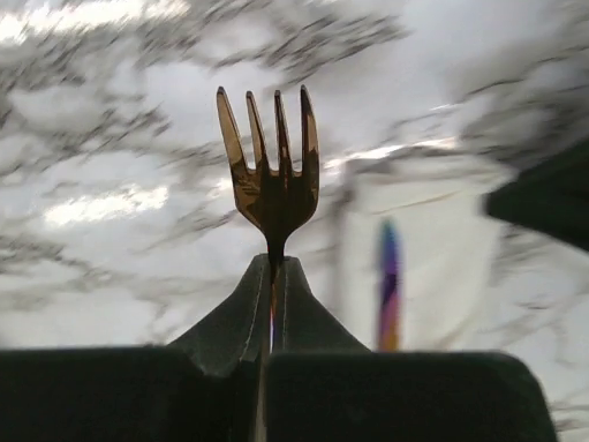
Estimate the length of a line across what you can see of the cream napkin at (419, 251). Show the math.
Actual size ~ 9.3 cm
Edges: (339, 247), (493, 255)
Apparent size = sqrt((493 - 339)**2 + (255 - 247)**2) = 154 px
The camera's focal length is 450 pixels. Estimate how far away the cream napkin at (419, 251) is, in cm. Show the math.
Distance from the camera = focal length * actual size / apparent size = 450 * 9.3 / 154 = 27.2 cm
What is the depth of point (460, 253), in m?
0.267
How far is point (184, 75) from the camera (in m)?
0.209
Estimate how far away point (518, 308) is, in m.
0.301
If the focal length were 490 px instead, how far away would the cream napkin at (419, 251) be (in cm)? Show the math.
Distance from the camera = focal length * actual size / apparent size = 490 * 9.3 / 154 = 29.6 cm
